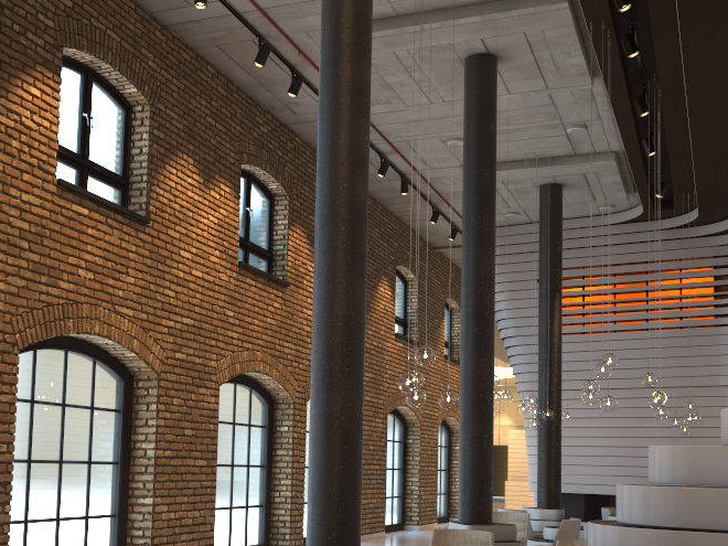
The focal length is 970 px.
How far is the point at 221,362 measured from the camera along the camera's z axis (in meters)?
11.9

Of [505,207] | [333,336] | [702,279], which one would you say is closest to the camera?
[333,336]

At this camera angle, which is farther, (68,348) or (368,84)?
(68,348)

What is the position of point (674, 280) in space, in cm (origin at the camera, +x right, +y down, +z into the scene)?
(606, 19, 1968)

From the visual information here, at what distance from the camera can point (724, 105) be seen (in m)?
12.4

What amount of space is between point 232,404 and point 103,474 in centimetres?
313

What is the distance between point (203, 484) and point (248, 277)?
114 inches

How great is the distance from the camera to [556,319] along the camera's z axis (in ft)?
52.6

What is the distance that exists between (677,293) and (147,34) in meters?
12.6

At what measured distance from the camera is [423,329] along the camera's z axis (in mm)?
20740

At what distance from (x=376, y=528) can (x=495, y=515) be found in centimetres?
498

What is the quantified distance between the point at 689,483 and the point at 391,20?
7.67 metres

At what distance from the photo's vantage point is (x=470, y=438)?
10658mm

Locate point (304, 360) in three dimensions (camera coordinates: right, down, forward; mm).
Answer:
(-884, 1306, 14509)

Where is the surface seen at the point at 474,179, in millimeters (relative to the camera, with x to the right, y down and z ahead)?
(1232, -1034, 11221)

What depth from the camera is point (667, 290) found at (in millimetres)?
18484

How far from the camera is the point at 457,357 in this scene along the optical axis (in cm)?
2379

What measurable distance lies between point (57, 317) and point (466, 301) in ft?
14.8

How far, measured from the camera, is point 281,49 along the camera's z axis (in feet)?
38.4

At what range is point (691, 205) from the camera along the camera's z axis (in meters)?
17.5

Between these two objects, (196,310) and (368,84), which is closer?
(368,84)

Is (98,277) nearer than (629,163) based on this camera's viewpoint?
Yes

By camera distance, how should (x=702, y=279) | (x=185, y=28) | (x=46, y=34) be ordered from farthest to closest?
(x=702, y=279)
(x=185, y=28)
(x=46, y=34)
